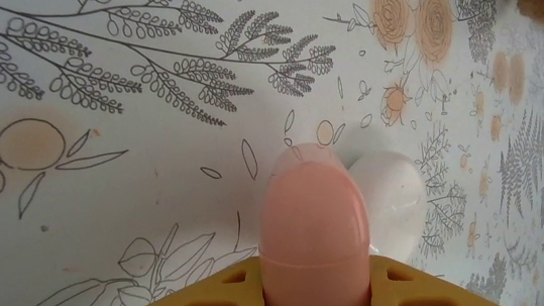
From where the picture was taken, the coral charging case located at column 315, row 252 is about three inches away.
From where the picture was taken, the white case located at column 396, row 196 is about six inches away.
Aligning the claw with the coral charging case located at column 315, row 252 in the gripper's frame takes zero inches to the left and one inch up.
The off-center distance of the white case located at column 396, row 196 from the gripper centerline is one inch to the right.
